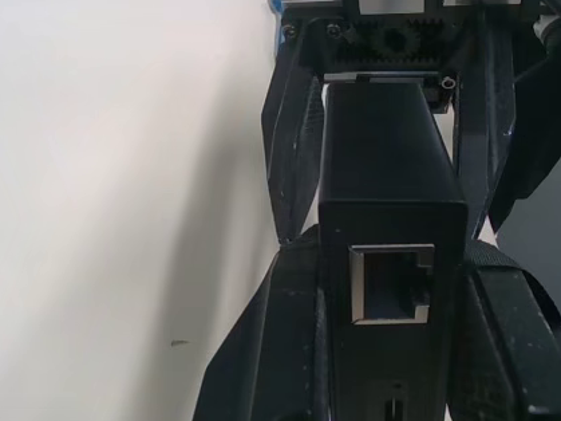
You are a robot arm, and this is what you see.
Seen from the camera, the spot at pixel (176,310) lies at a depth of 22 cm.
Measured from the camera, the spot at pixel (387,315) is 8 cm away.
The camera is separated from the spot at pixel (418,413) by 8 cm.
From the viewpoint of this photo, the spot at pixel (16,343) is 19 cm away.
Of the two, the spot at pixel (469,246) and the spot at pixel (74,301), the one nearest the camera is the spot at pixel (469,246).
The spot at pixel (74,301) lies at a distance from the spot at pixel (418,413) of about 16 cm.
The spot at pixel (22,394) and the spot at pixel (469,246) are 16 cm apart.
